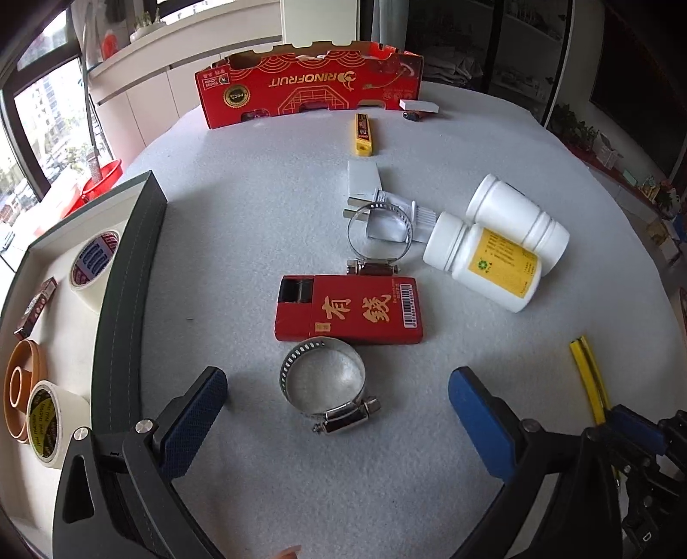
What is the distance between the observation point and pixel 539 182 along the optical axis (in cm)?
21.6

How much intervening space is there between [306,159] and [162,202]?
0.13 m

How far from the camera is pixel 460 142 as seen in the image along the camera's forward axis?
24.6cm

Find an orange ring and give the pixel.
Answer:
[24,387]

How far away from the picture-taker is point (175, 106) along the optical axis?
84.5 cm

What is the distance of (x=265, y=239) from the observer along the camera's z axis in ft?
0.52

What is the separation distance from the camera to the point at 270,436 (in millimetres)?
99

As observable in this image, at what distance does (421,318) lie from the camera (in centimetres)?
11.8

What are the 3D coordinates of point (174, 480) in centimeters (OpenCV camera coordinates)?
(-7.6, 8.7, 8.3)

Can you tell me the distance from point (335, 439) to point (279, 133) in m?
0.29

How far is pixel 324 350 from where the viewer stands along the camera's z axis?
12.1 centimetres

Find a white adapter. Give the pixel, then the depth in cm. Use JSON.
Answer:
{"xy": [365, 181], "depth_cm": 17.5}

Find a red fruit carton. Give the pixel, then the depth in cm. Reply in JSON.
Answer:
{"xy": [309, 86], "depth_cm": 25.4}

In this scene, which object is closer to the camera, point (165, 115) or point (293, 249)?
point (293, 249)

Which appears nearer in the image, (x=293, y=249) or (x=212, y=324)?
(x=212, y=324)

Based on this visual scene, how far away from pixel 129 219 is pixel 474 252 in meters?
0.20

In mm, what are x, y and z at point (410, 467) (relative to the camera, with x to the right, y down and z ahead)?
(31, 73, 91)

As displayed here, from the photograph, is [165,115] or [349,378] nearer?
[349,378]

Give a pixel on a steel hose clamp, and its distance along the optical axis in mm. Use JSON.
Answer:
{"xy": [326, 383], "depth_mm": 113}

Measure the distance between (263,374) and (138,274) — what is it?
10.3 cm

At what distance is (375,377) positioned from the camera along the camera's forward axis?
4.49 inches

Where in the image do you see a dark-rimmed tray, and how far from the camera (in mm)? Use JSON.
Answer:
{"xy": [125, 275], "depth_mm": 114}

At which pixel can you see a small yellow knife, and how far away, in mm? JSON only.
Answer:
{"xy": [364, 133], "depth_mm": 225}
